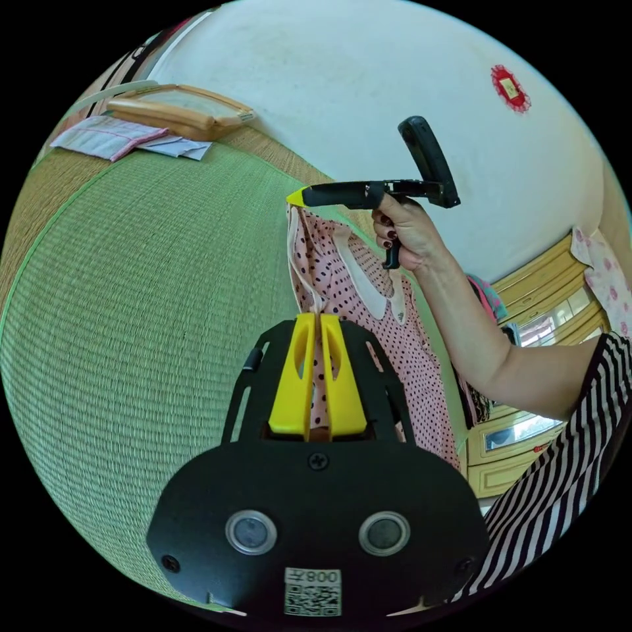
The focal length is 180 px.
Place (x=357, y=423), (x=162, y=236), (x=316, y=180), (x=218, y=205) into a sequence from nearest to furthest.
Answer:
1. (x=357, y=423)
2. (x=162, y=236)
3. (x=218, y=205)
4. (x=316, y=180)

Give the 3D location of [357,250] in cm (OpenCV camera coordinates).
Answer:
(10.3, -19.1, 47.5)

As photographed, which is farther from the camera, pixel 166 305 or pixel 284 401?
pixel 166 305

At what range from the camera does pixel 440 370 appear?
0.551 metres

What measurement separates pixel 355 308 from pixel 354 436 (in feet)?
0.983

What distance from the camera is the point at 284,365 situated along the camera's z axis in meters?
0.084

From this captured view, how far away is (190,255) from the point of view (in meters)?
0.174

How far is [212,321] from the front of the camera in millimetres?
170

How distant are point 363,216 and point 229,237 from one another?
653mm

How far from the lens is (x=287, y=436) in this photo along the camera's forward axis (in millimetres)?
61

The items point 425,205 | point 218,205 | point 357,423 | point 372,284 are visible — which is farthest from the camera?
point 425,205

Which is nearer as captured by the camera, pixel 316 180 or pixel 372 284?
pixel 372 284

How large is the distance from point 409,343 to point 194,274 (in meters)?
0.495

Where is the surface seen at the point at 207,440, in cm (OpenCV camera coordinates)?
(-9.6, 10.3, 12.3)

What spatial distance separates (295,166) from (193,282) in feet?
1.810

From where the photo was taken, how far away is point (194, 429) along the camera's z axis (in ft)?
0.393

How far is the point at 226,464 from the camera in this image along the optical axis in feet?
0.142

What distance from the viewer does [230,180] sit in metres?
0.257

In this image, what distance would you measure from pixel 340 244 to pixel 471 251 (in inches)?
49.29

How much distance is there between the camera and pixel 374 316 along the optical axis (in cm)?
38.6

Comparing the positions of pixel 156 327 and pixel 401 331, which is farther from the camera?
pixel 401 331

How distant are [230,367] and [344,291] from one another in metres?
0.245

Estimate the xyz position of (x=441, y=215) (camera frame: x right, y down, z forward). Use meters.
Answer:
(0.669, -0.576, 0.782)
